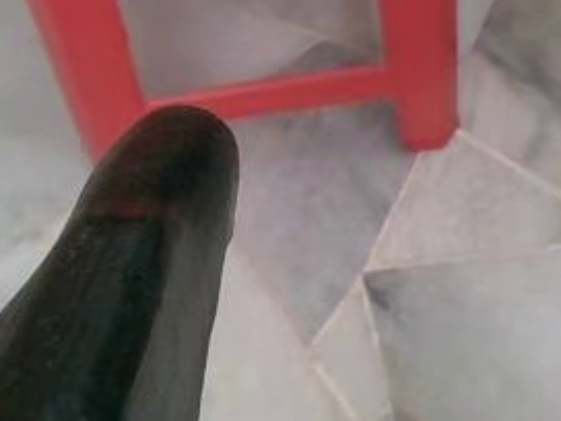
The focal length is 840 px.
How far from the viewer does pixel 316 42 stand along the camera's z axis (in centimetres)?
84.3

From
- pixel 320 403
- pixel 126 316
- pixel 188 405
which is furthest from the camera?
pixel 320 403

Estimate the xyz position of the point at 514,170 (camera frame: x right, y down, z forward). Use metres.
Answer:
(0.218, -0.037, 0.774)

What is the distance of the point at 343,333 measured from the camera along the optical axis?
2.404 ft

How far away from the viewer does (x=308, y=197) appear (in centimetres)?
78.2

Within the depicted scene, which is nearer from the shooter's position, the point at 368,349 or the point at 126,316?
the point at 126,316

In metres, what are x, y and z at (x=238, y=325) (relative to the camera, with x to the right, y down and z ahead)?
(-0.035, 0.097, 0.743)

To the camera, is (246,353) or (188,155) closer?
(188,155)

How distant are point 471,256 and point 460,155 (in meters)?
0.10

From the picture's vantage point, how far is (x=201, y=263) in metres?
0.09

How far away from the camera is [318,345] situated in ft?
2.40

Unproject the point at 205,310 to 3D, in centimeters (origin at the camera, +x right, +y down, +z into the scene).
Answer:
(-0.8, 1.1, 9.5)

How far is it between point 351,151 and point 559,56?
23.2cm

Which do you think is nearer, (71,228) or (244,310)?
(71,228)

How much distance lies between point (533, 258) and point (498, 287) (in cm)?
4.2

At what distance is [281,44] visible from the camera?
847mm

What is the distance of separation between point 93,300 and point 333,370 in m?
0.67

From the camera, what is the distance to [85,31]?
578mm

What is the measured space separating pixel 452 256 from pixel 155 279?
0.70 m

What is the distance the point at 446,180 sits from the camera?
777mm

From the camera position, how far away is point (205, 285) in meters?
0.09

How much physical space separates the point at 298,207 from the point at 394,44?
0.20 metres

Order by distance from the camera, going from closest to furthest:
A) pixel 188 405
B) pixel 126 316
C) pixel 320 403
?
1. pixel 126 316
2. pixel 188 405
3. pixel 320 403
